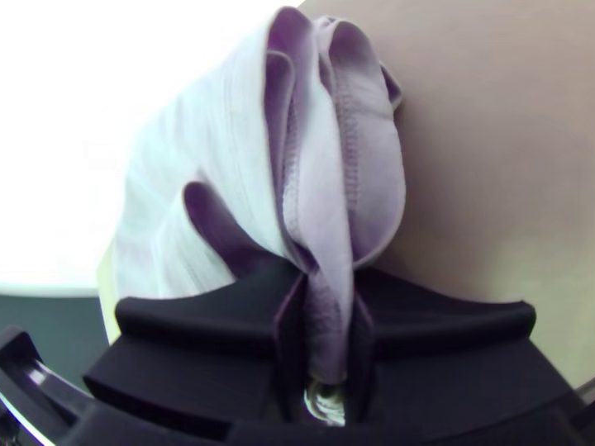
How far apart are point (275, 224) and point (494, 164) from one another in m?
0.08

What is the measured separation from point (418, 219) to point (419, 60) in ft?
0.21

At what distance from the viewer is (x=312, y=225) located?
0.08 m

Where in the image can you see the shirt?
[240,158]

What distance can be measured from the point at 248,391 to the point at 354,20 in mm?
153

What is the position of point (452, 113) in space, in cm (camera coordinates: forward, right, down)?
(8.8, 5.7, -3.9)

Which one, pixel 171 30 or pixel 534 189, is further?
pixel 171 30

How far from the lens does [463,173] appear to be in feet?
0.28

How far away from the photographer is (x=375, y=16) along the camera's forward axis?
106 mm

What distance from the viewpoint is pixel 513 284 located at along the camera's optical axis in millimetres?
74

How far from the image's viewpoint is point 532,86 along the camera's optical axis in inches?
2.56

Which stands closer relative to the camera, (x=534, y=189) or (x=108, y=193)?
(x=534, y=189)

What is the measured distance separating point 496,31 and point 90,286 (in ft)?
3.84

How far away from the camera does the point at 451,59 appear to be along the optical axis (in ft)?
0.28

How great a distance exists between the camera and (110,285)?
498 millimetres

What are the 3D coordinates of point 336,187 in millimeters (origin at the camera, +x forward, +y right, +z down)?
(77, 11, -10)

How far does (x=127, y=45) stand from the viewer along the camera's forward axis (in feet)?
0.53

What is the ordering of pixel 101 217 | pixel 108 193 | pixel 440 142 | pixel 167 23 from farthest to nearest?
1. pixel 101 217
2. pixel 108 193
3. pixel 167 23
4. pixel 440 142
